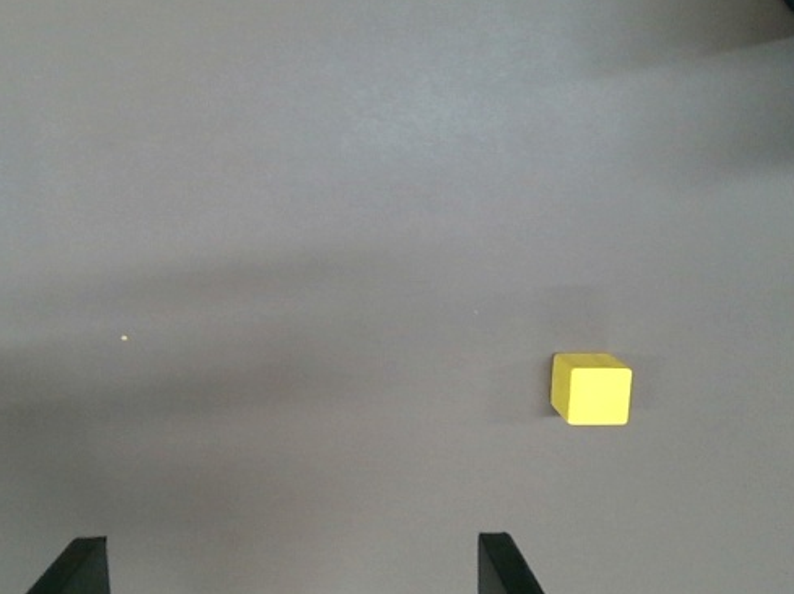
Q: would the block at (593,390) be more than 5 inches across
Return a boolean.
A: false
Q: How far away from the viewer does the block at (593,390) sit (inches)? A rough figure will do.
A: around 20 inches
